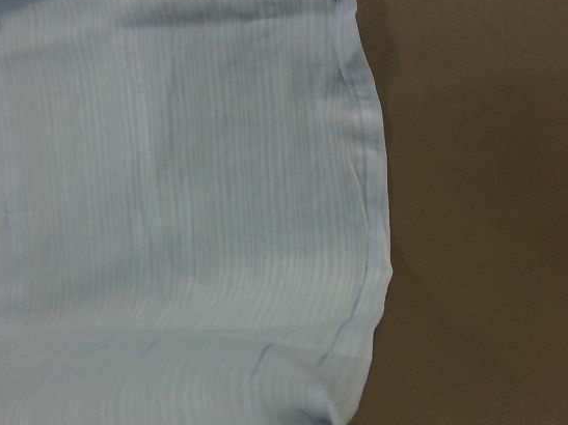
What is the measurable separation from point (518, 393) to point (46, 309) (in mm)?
322

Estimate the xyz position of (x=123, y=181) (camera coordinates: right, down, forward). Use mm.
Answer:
(-112, -21, 335)

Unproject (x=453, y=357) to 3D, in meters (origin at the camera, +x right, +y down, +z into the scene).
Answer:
(0.104, 0.089, 0.295)

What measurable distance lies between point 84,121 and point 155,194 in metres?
0.073

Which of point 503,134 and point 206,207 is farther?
point 206,207

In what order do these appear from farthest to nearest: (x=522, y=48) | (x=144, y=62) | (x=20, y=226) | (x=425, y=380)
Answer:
1. (x=20, y=226)
2. (x=144, y=62)
3. (x=425, y=380)
4. (x=522, y=48)

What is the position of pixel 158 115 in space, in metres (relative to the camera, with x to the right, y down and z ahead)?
(-0.085, -0.066, 0.326)

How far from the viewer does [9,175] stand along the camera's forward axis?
353 millimetres

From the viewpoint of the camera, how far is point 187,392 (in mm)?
201

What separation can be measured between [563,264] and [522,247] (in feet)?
0.079

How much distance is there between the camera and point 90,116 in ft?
1.108

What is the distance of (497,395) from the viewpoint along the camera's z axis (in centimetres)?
29.0

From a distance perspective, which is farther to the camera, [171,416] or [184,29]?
[184,29]

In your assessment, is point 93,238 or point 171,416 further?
point 93,238

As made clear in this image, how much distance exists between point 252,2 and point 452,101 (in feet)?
0.460

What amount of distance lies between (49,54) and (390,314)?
11.63 inches

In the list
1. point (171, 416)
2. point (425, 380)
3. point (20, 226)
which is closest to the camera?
point (171, 416)

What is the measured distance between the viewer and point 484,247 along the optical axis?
28.7 cm

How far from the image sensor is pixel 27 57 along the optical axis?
345 millimetres

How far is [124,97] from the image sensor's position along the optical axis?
331mm

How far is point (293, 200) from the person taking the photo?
0.307m

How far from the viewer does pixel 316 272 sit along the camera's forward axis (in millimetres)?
307

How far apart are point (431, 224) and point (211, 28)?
7.46 inches
